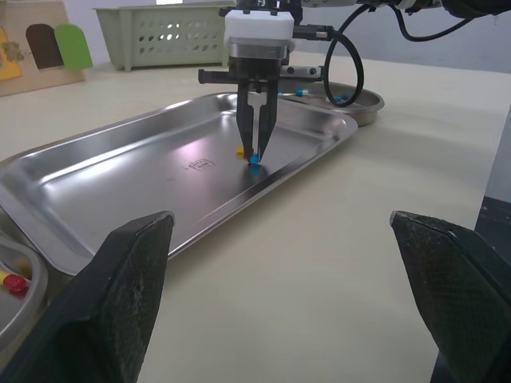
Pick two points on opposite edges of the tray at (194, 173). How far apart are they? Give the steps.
Real size ≈ 28.9 cm
Edges: (21, 229), (356, 122)
Size in the image = sqrt((356 - 21)^2 + (229 - 122)^2) = 352 px
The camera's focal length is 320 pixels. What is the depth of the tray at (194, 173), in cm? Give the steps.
Depth = focal length * real size / size in the image = 320 * 28.9 / 352 = 26.3 cm
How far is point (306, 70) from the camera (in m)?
0.267
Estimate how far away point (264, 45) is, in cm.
22.2
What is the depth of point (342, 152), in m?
0.304
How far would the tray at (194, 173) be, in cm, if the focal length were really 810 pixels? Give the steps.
Depth = focal length * real size / size in the image = 810 * 28.9 / 352 = 66.5 cm
